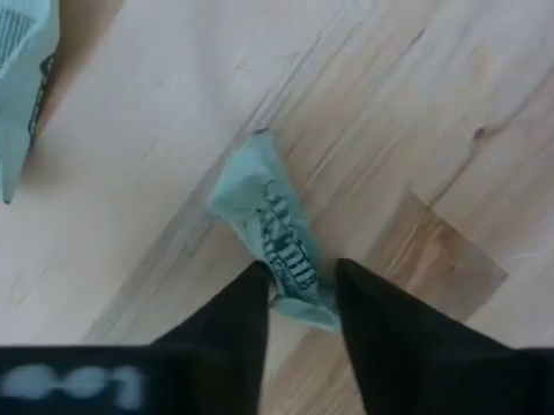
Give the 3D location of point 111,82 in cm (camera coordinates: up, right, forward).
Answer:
(3.4, -4.5, 10.0)

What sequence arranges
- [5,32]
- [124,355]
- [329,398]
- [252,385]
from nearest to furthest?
1. [124,355]
2. [252,385]
3. [5,32]
4. [329,398]

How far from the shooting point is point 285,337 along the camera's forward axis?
0.369ft

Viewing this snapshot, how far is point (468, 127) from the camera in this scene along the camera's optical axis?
0.101 meters

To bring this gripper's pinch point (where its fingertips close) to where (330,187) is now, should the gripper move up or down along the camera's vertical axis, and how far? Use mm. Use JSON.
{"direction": "up", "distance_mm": 26}

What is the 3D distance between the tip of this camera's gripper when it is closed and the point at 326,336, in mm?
19

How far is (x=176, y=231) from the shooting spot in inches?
4.21

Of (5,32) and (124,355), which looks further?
(5,32)

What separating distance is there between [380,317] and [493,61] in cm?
7.4

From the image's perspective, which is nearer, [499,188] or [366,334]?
[366,334]

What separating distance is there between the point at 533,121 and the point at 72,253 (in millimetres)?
135

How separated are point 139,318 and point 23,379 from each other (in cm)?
8.2

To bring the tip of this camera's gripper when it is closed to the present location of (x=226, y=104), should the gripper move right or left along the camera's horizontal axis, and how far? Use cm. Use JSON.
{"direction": "left", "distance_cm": 2.2}

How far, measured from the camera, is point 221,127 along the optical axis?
102 mm

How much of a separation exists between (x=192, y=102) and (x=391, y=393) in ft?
0.274

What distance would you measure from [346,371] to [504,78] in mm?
94

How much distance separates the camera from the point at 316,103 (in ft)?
0.330

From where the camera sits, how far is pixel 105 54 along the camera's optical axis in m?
0.099

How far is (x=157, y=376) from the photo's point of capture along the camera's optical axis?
0.034m

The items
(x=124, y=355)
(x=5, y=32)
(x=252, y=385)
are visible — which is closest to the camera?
(x=124, y=355)

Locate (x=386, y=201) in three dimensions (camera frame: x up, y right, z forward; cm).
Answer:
(0.2, 3.0, 10.5)

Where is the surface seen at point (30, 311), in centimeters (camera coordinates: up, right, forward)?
(-3.2, -7.5, 11.2)

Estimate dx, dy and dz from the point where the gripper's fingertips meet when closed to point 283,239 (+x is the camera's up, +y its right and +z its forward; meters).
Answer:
(0.012, -0.007, -0.010)

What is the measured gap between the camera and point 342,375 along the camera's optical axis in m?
0.115

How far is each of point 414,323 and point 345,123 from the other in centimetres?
5.6

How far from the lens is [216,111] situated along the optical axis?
0.101 metres

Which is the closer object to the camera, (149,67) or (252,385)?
(252,385)
